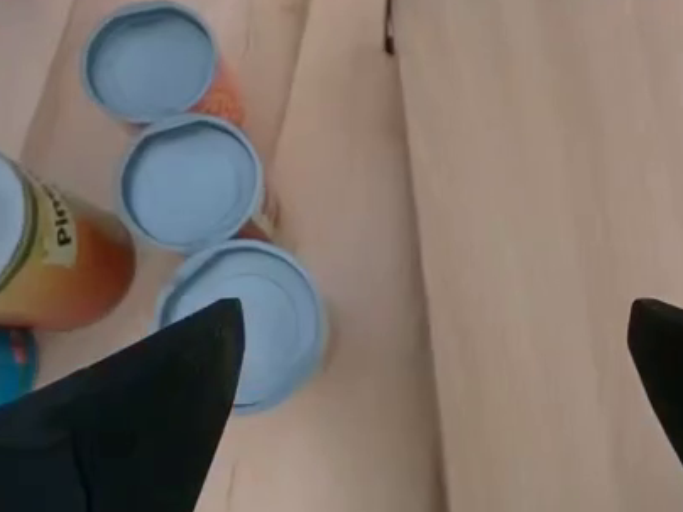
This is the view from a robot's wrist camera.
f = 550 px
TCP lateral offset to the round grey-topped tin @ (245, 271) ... Left: 3 inches
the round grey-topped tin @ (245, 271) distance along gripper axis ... 4 inches
